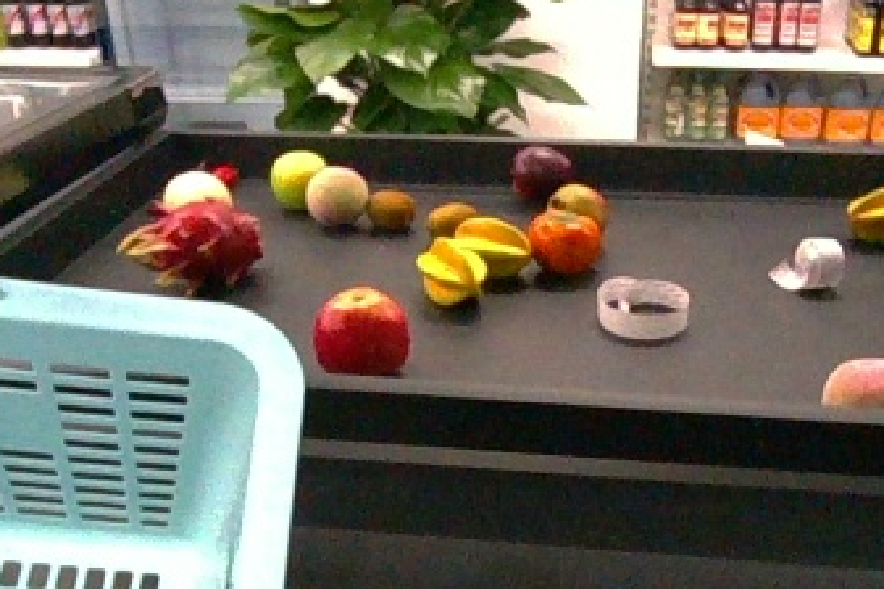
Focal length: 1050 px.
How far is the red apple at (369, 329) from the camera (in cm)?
103.9
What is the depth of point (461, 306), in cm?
121.6
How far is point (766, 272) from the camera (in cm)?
130.2
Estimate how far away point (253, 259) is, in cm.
126.2
